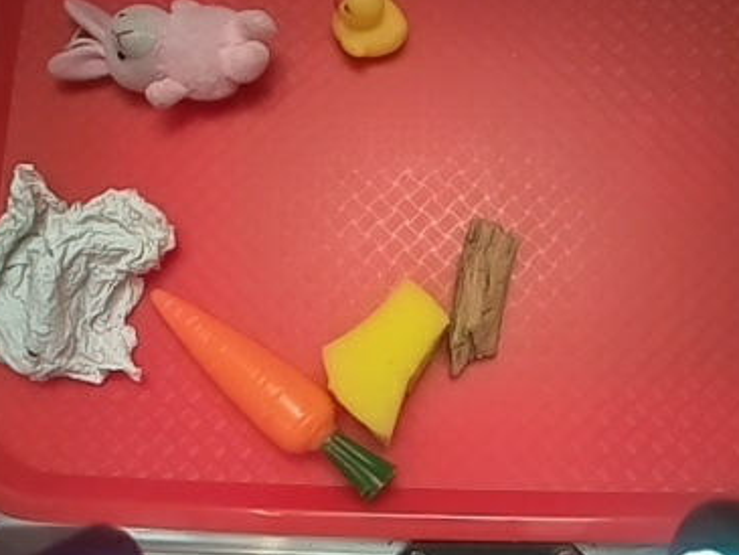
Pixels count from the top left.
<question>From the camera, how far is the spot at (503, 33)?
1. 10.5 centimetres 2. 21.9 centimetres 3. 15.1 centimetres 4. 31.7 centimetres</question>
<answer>4.</answer>
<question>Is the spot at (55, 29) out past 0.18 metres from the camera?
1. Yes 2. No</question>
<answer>1.</answer>
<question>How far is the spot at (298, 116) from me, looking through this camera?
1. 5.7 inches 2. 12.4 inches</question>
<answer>2.</answer>
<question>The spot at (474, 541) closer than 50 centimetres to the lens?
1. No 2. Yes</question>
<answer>2.</answer>
